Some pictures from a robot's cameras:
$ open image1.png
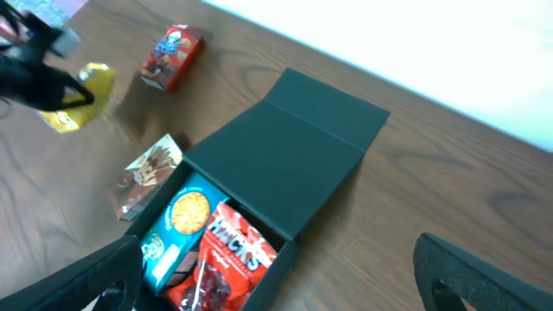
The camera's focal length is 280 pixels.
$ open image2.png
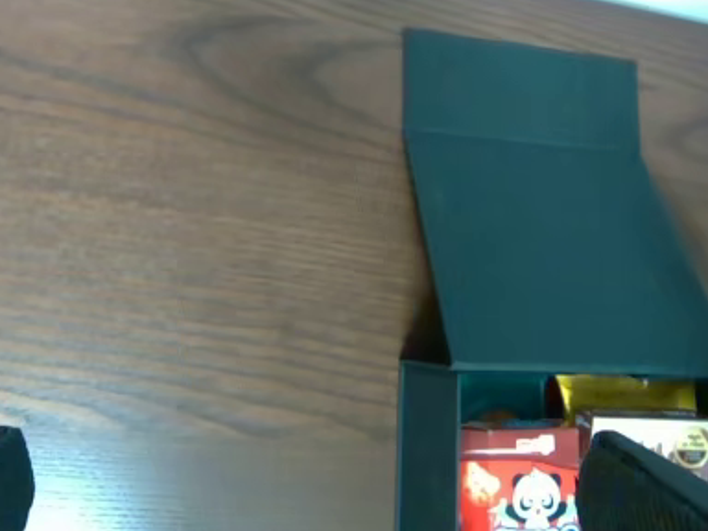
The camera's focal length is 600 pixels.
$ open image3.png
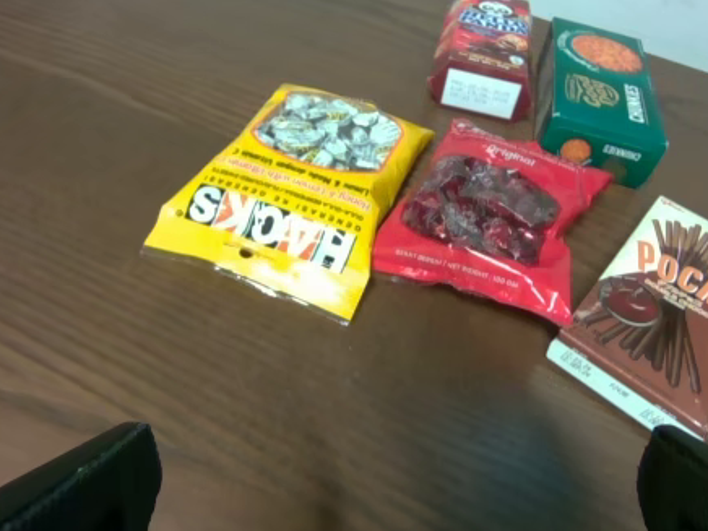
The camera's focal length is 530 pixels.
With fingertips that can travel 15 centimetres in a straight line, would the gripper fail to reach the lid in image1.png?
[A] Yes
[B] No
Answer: [A] Yes
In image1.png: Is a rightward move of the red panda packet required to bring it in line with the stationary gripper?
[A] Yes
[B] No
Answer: [A] Yes
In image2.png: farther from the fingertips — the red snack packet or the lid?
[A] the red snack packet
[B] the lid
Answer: [B] the lid
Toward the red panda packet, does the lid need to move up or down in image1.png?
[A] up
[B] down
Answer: [B] down
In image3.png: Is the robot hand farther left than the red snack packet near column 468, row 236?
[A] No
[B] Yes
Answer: [B] Yes
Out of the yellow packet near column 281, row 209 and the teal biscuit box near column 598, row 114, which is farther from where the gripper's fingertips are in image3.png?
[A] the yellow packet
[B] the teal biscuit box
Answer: [B] the teal biscuit box
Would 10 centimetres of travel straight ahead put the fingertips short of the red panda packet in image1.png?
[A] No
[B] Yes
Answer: [B] Yes
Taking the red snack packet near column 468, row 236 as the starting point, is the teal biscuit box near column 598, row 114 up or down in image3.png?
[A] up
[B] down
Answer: [A] up
